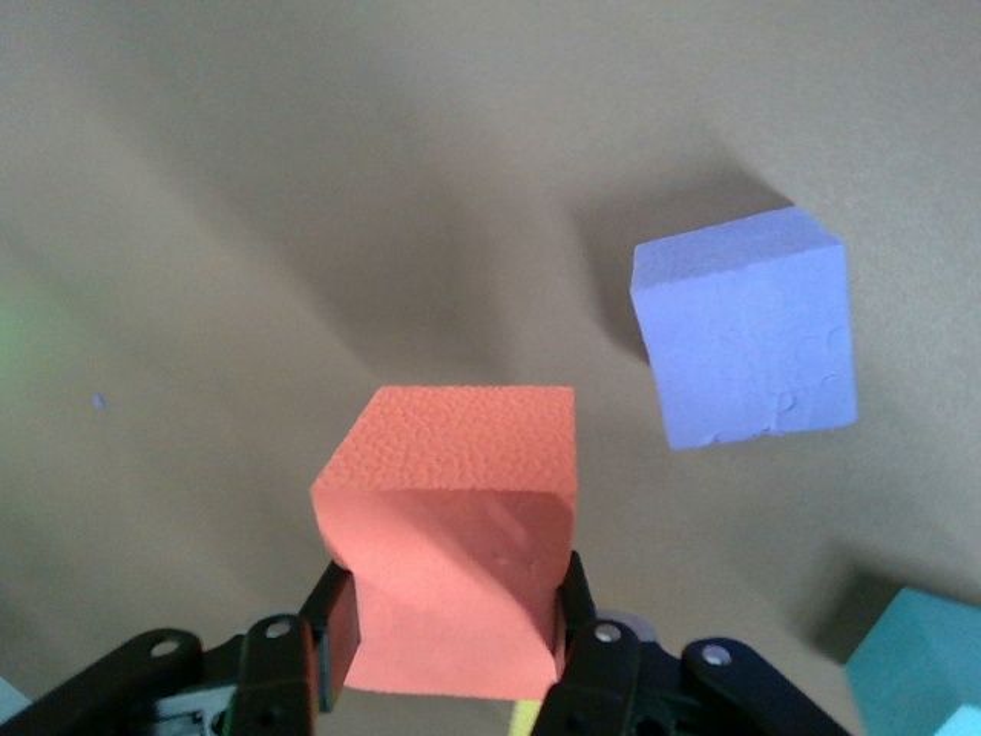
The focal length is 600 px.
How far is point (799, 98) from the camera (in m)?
0.199
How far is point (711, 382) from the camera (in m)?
0.189
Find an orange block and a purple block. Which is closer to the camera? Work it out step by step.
Orange block: pixel (445, 499), depth ≈ 12.5 cm
Purple block: pixel (741, 302), depth ≈ 17.6 cm
Compare the depths: 12.5 < 17.6
Closer to the camera: orange block
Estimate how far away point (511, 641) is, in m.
0.137
